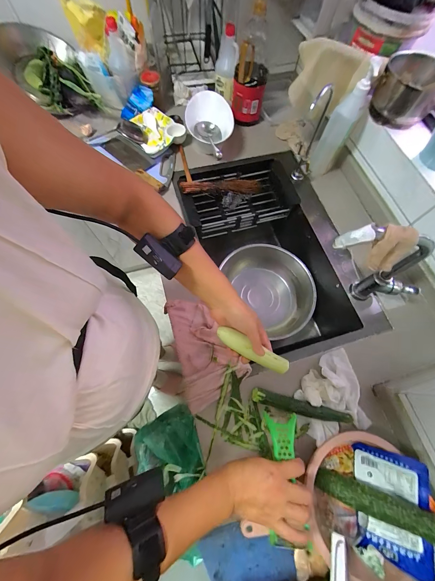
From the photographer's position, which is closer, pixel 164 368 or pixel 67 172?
pixel 67 172

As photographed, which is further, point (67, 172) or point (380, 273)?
point (380, 273)

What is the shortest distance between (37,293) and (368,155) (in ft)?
3.021

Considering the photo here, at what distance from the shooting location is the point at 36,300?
0.210m

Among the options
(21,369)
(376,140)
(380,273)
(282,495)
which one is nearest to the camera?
(21,369)

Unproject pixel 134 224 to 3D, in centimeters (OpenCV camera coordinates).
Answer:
(-12.6, -10.0, 35.1)

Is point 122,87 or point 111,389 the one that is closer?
point 111,389

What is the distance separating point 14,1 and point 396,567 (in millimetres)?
1746

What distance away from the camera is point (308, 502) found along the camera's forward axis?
1.124ft

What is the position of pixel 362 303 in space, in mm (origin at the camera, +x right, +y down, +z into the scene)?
(423, 38, 672)

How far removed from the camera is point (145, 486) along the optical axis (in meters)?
0.293

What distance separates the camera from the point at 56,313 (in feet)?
0.749

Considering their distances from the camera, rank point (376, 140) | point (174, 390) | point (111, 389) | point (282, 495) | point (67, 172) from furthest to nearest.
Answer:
point (174, 390), point (376, 140), point (282, 495), point (111, 389), point (67, 172)

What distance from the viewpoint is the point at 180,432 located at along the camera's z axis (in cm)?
54.0

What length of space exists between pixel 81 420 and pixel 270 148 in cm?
96.2

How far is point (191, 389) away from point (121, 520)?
25.1cm

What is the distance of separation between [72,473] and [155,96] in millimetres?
1243

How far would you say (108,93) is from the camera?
2.634 feet

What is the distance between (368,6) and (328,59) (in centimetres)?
11.4

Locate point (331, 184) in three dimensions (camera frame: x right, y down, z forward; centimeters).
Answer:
(40.3, -37.5, 82.1)

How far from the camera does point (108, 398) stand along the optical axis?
308 millimetres

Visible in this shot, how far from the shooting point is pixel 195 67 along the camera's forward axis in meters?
0.868

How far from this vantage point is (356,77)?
61.8cm
